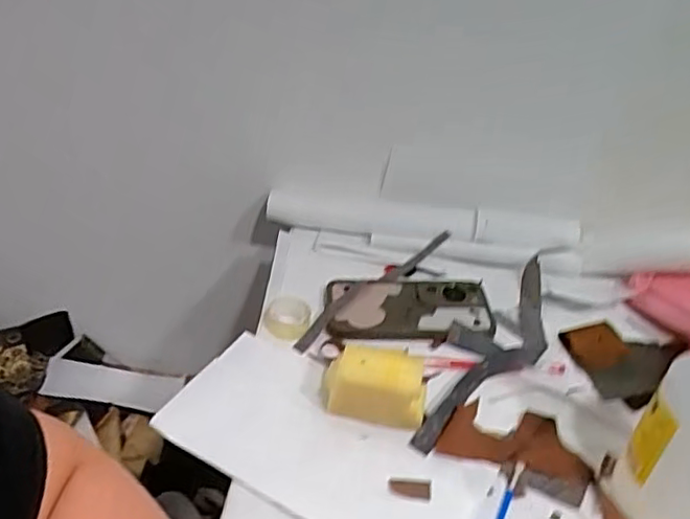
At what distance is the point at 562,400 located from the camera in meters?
0.548

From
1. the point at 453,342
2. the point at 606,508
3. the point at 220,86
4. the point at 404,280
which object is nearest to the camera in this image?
the point at 220,86

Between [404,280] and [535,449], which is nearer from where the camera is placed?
[535,449]

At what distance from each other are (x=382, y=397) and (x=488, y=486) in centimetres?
10.3

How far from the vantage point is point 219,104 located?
1.300 feet

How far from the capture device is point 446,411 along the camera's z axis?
0.529 metres

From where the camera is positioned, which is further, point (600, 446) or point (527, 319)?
point (527, 319)

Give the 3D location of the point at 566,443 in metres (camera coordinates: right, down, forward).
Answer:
(0.179, 0.149, 0.516)

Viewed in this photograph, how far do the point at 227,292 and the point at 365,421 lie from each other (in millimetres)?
416

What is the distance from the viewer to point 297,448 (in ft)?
1.626

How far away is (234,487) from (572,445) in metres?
0.270

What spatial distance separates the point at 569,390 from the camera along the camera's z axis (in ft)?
1.826

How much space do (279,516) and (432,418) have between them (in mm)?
145

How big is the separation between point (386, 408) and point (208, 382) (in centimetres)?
15.4

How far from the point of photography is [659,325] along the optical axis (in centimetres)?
65.2

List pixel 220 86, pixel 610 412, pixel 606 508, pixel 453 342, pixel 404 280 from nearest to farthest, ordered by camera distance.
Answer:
1. pixel 220 86
2. pixel 606 508
3. pixel 610 412
4. pixel 453 342
5. pixel 404 280

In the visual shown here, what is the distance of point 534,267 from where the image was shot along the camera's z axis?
0.680m

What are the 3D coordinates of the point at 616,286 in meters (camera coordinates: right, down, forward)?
(0.295, 0.029, 0.692)

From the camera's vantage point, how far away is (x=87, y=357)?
0.960 m

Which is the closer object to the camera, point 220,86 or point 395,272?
point 220,86

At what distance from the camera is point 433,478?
48.0cm

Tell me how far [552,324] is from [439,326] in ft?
0.425

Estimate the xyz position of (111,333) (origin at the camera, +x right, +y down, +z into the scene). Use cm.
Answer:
(-34.8, 11.0, 94.7)
